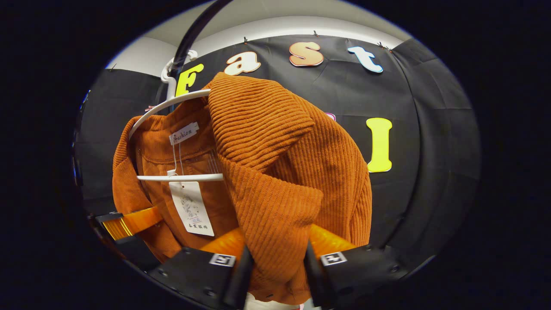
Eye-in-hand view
In this image, the depth of the spot at (227, 91) is roughly 92 millimetres.
Measured from the camera, the closer of the spot at (224, 230) and the spot at (265, 96) is the spot at (265, 96).
In this image, the depth of the spot at (356, 211) is roughly 103 millimetres.
